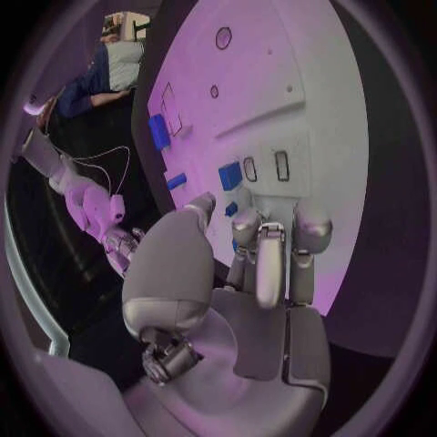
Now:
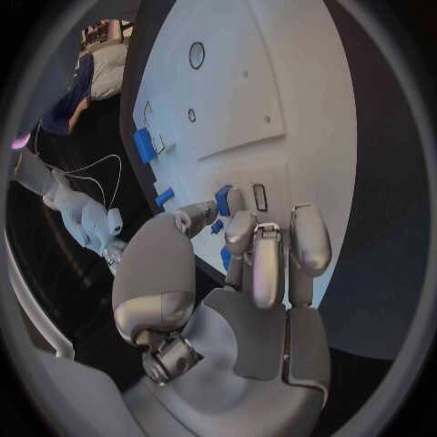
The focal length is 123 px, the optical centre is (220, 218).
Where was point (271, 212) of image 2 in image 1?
[293, 182]
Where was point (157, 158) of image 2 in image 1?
[171, 144]
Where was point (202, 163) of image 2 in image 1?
[220, 140]
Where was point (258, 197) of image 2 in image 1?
[279, 165]
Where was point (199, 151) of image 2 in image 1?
[219, 126]
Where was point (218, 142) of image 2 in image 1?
[240, 114]
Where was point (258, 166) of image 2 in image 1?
[280, 133]
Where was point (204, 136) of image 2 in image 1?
[226, 109]
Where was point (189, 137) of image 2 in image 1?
[210, 113]
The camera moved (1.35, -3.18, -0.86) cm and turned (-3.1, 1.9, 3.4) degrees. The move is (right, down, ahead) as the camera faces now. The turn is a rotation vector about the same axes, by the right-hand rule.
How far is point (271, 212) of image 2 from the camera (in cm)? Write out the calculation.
Same point in image 1: (293, 182)
Lens distortion: too large to triangulate
Depth ≈ 10.9 cm
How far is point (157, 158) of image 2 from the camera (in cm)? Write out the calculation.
Same point in image 1: (171, 144)
Lens distortion: too large to triangulate
Depth ≈ 23.8 cm
